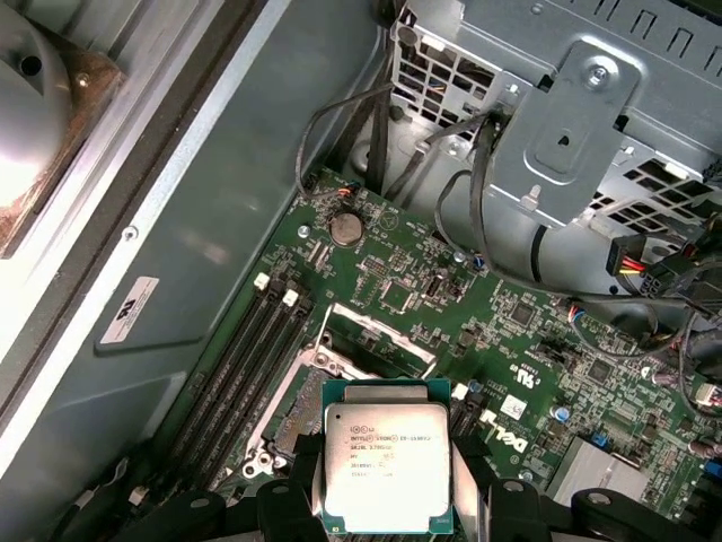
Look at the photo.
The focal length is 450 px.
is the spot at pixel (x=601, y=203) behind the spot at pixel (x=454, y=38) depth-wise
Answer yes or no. yes
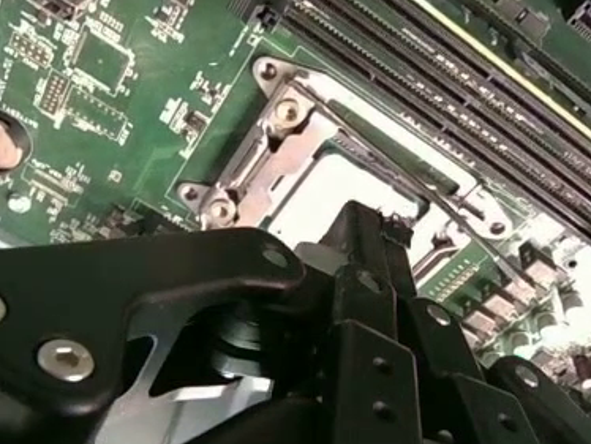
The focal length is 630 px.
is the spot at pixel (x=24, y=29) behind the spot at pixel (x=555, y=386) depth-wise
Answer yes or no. yes
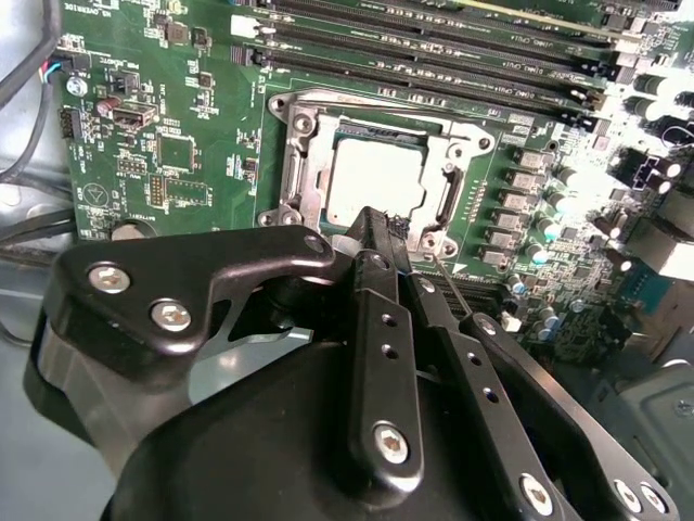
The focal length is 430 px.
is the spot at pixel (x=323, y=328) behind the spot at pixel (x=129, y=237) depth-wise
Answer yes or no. no
